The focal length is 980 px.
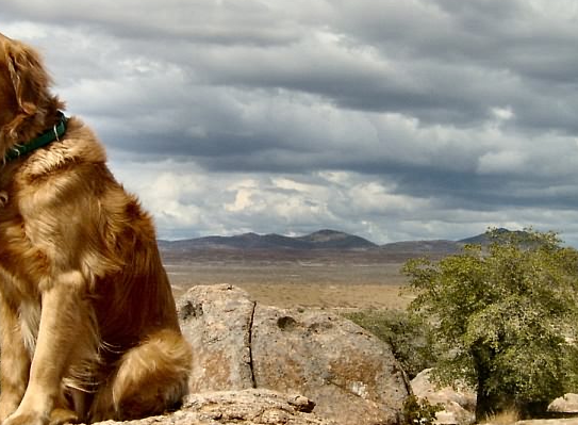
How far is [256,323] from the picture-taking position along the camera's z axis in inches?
764

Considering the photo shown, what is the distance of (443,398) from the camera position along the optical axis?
27528 mm

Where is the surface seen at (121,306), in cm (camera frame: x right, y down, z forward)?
(-99, 56, 581)

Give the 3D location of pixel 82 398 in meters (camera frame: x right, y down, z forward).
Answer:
(-1.24, 1.12, 5.90)

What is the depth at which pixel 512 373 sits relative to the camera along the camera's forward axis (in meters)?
24.1

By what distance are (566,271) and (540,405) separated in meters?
4.00

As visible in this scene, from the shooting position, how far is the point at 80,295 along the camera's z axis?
551 cm

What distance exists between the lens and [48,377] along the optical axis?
18.1ft

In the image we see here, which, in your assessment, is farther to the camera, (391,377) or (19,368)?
(391,377)

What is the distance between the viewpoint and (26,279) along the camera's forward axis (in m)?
5.58

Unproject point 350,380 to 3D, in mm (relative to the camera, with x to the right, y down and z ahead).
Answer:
(1227, 3355, 19766)

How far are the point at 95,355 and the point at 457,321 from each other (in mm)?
20689

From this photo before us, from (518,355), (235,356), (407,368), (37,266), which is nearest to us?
(37,266)

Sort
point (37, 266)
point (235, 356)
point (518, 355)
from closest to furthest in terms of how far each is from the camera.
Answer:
point (37, 266) < point (235, 356) < point (518, 355)

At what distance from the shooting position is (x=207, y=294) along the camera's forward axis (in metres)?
19.9

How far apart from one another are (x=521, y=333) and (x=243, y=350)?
8.37 meters

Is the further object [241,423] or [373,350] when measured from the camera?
[373,350]

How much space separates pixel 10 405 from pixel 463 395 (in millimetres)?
23544

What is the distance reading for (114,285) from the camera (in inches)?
224

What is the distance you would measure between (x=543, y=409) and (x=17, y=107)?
71.3 ft

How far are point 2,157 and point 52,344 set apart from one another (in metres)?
1.12

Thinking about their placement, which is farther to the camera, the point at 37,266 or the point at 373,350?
the point at 373,350

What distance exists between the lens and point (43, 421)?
5548 millimetres
